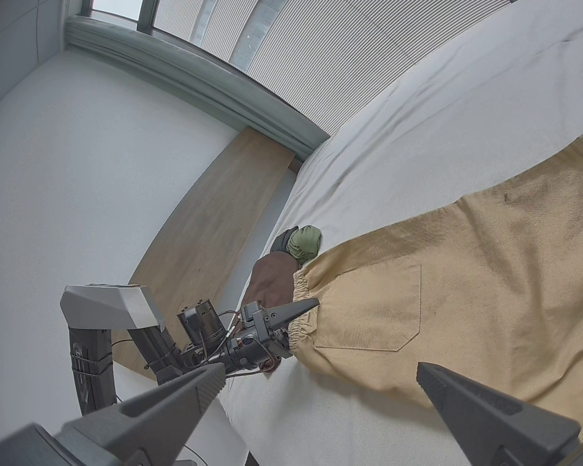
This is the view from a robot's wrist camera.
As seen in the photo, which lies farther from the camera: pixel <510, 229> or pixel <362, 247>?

pixel <362, 247>

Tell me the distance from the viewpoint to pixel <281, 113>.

around 122.0 cm

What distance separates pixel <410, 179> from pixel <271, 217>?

around 91.7 cm

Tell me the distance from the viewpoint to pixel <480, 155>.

around 22.1 cm

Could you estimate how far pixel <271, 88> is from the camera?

around 120.2 cm

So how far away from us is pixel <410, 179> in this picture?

around 34.3 cm

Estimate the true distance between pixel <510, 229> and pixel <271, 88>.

around 144.0 cm

